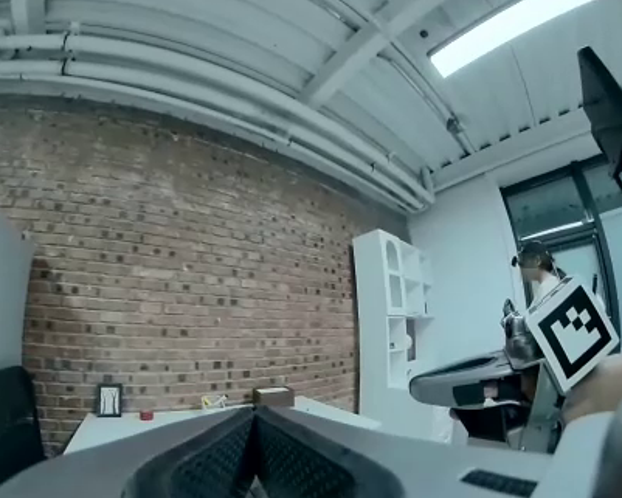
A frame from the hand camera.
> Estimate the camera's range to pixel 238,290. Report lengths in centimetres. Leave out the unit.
124.9
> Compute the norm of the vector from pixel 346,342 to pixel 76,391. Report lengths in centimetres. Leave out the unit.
172.9
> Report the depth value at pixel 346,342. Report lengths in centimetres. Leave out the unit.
171.7
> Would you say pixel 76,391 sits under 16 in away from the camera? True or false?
False.
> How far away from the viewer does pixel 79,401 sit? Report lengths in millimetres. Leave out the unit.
546
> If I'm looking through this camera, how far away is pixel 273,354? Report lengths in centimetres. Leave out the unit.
127.9
